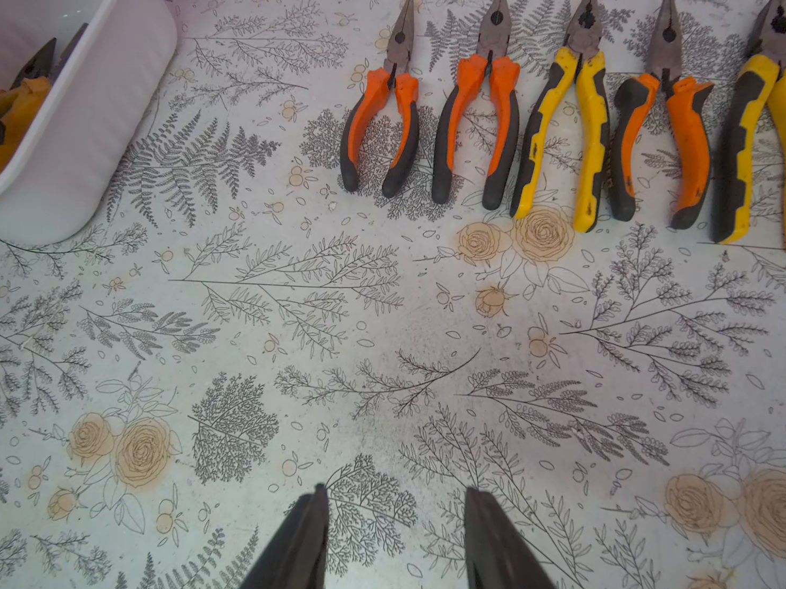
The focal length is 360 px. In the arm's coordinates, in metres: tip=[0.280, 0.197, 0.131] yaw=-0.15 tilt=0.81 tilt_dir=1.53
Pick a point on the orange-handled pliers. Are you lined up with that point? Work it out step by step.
Orange-handled pliers: pixel (393, 76)
Where the gripper would land, going straight down: (413, 481)
Gap right in the picture ≈ -0.012 m
Gap up in the picture ≈ 0.264 m
Picture right, in the arm's axes = (cos(yaw), sin(yaw)) = (cos(-0.15), sin(-0.15)) = (0.989, -0.149)
Picture up, in the arm's axes = (-sin(yaw), cos(yaw)) = (0.149, 0.989)
Move = gap right × picture right + gap up × picture up = -0.012 × (0.989, -0.149) + 0.264 × (0.149, 0.989) = (0.027, 0.263) m
New position = tip + move = (0.280, 0.197) + (0.027, 0.263) = (0.307, 0.460) m
Length of the move = √(0.027² + 0.263²) = 0.264 m
Lined up (within 0.02 m)? 0.264 ≥ 0.02, so no
